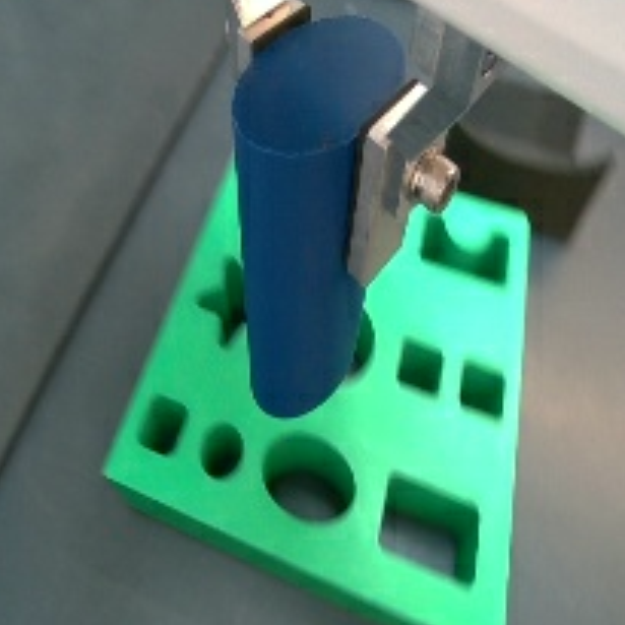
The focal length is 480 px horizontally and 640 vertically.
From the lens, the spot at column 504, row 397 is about 30 cm away.
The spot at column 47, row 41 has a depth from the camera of 35 cm.
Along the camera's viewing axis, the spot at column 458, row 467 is 28 cm out.
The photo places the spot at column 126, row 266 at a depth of 40 cm.
